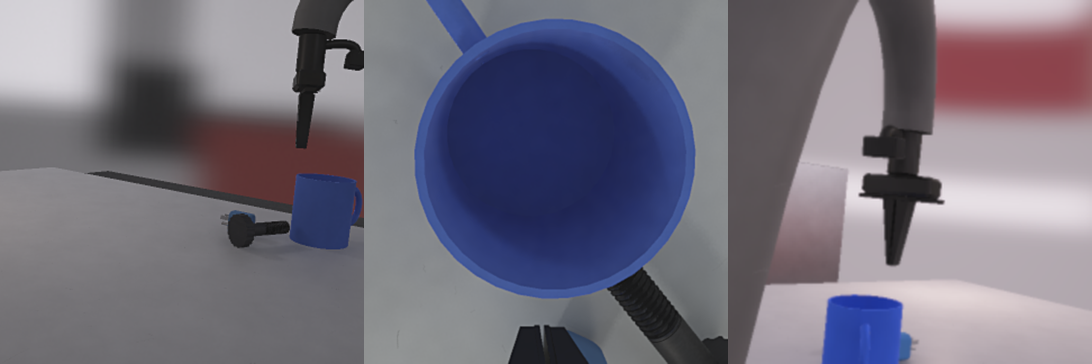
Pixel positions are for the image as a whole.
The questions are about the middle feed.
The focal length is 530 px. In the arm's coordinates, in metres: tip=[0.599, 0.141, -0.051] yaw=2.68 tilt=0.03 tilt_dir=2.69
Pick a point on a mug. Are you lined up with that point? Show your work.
Mug: pixel (550, 152)
Going straight down, the gripper lands at: (527, 291)
Offset right in the picture ≈ 0.018 m
Offset up in the picture ≈ 0.033 m
Picture right, in the arm's axes = (cos(yaw), sin(yaw)) = (cos(2.68), sin(2.68)) = (-0.895, 0.445)
Picture up, in the arm's axes = (-sin(yaw), cos(yaw)) = (-0.445, -0.895)
Move = offset right * picture right + offset up * picture up = 0.018 * (-0.895, 0.445) + 0.033 * (-0.445, -0.895) = (-0.031, -0.022) m
New position = tip + move = (0.599, 0.141) + (-0.031, -0.022) = (0.568, 0.119) m
Length of the move = sqrt((-0.031)^2 + (-0.022)^2) = 0.038 m
Lined up (within 0.02 m)? 0.038 >= 0.02, so no
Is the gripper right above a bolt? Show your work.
Bolt: pixel (672, 326)
Going straight down, the gripper lands at: (527, 291)
Offset right in the picture ≈ 0.073 m
Offset up in the picture ≈ -0.045 m
Picture right, in the arm's axes = (cos(yaw), sin(yaw)) = (cos(2.68), sin(2.68)) = (-0.895, 0.445)
Picture up, in the arm's axes = (-sin(yaw), cos(yaw)) = (-0.445, -0.895)
Move = offset right * picture right + offset up * picture up = 0.073 * (-0.895, 0.445) + (-0.045) * (-0.445, -0.895) = (-0.045, 0.073) m
New position = tip + move = (0.599, 0.141) + (-0.045, 0.073) = (0.554, 0.214) m
Length of the move = sqrt((-0.045)^2 + 0.073^2) = 0.086 m
Lined up (within 0.02 m)? 0.086 >= 0.02, so no
